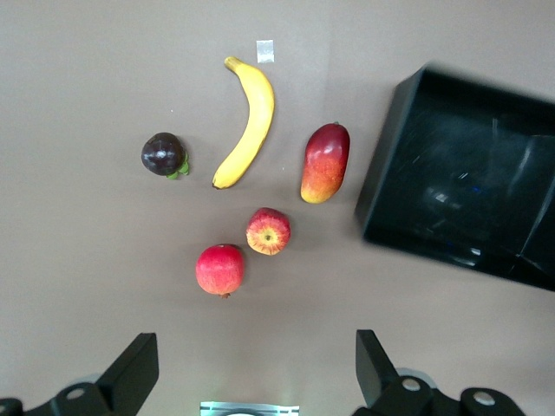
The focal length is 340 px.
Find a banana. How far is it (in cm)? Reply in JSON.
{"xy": [257, 87], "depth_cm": 46.5}
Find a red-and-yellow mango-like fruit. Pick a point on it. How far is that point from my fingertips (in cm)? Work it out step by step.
Where the fingertips would meet: pixel (259, 338), depth ≈ 16.4 cm
Red-and-yellow mango-like fruit: pixel (326, 152), depth ≈ 46.7 cm
Ahead = object depth − fingertip depth = 46.7 − 16.4 = 30.3 cm
Right of the fingertips ≈ 7.5 cm
Down from the fingertips ≈ -14.5 cm
Total distance = √(ahead² + right² + down²) = √(30.3² + 7.5² + (-14.5)²) = 34.4 cm
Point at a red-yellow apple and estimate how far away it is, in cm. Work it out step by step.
Pixel: (269, 229)
Edges: (258, 252), (279, 210)
Span in pixels = √((279 − 258)² + (252 − 210)²) = 47 px
Real span ≈ 7.0 cm
Distance = focal length × real span ÷ span in pixels = 340 × 7.0 ÷ 47 = 50.6 cm
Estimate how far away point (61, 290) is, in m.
0.59
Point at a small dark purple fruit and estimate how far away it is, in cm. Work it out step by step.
Pixel: (165, 156)
Edges: (141, 155), (187, 155)
Span in pixels = 187 − 141 = 46 px
Real span ≈ 6.4 cm
Distance = focal length × real span ÷ span in pixels = 340 × 6.4 ÷ 46 = 47.3 cm
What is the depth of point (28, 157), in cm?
52.2
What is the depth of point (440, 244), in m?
0.56
